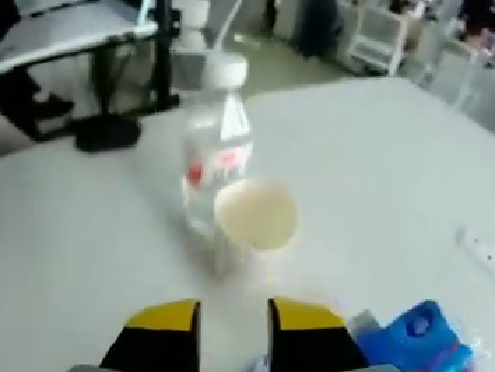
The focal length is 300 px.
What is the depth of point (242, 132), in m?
0.235
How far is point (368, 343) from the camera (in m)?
0.162
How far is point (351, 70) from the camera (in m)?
3.074
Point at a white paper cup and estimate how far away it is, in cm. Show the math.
Position in the image: (256, 216)
Endpoints: (214, 234), (294, 234)
Span in pixels = 294 - 214 = 80 px
Actual span ≈ 5.8 cm
Depth = focal length * actual span / span in pixels = 300 * 5.8 / 80 = 21.8 cm
